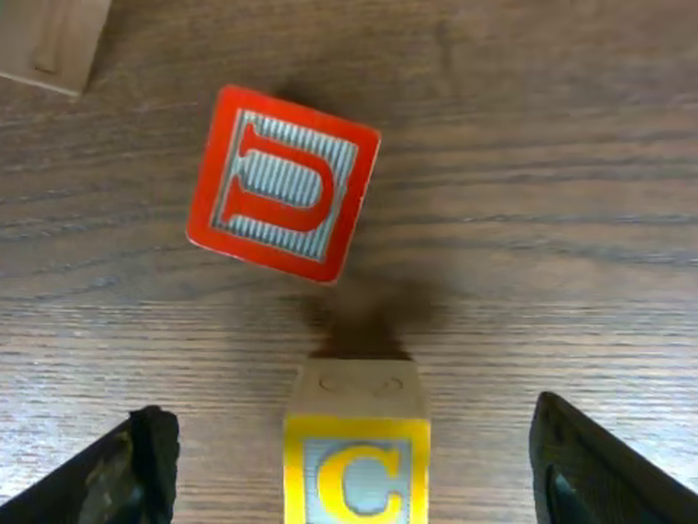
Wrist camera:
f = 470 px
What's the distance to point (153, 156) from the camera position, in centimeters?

11.9 cm

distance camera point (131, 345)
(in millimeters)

128 mm

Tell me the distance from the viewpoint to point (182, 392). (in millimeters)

130 mm

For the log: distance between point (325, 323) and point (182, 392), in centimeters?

4.5 cm

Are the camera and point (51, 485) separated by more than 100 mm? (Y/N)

N

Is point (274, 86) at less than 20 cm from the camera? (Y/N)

Y

